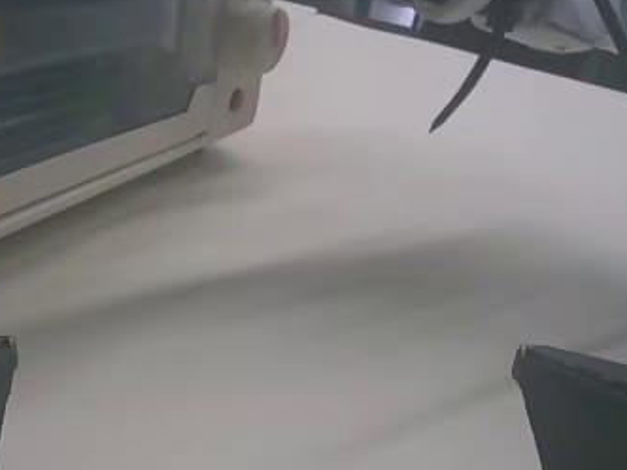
Checking: how far is the point at (299, 370) from the point at (55, 259)? (Unit: centimetres) Roughly is fine. Digits only.
12
From where this photo was taken, how far away is the point at (575, 331)? (Unit: centimetres) Roughly is fine. Digits only.
36
Find the difference in distance from the camera, the point at (55, 259) versus the point at (616, 418). (Unit: centimetres) Roughly is fine. Digits only.
24
